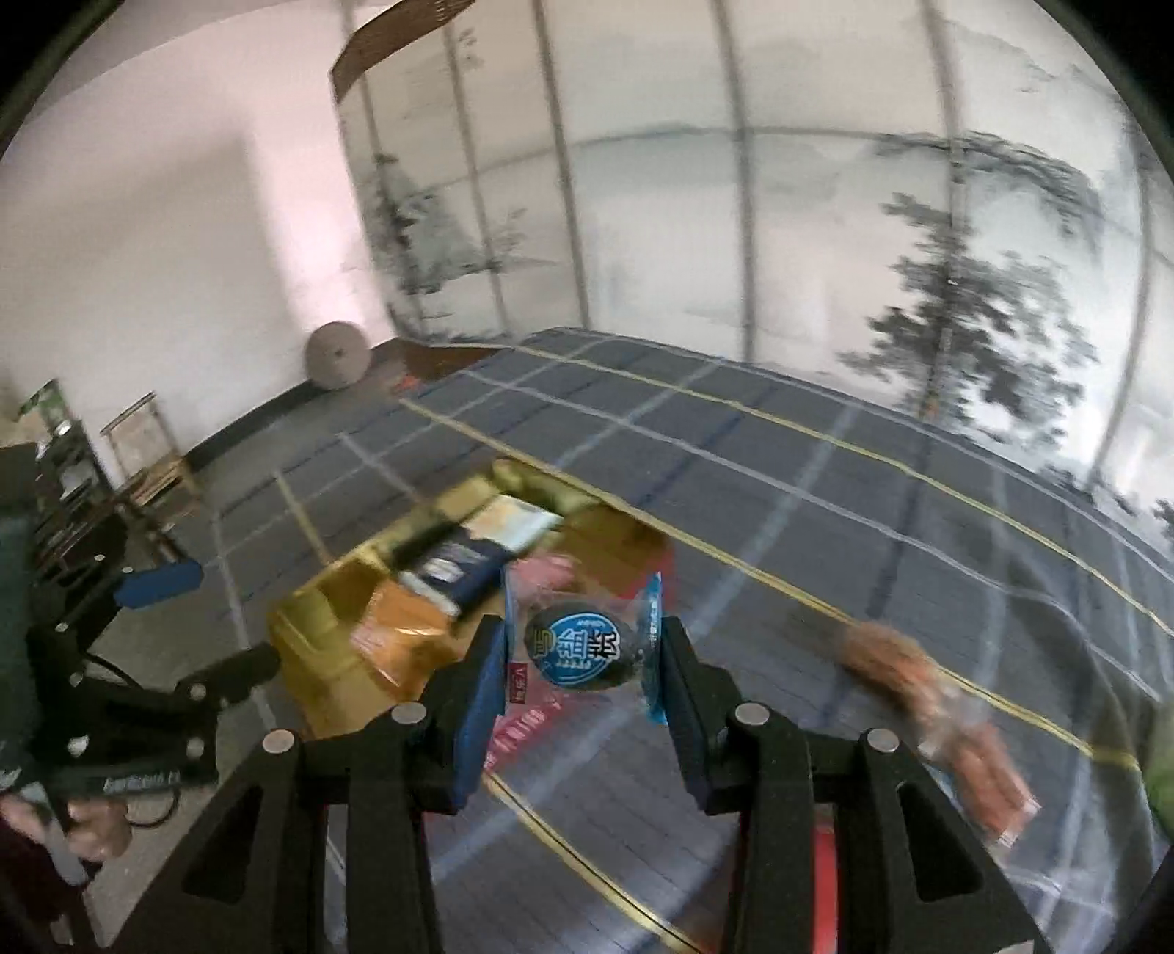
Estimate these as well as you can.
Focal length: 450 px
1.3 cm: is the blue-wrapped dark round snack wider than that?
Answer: Yes
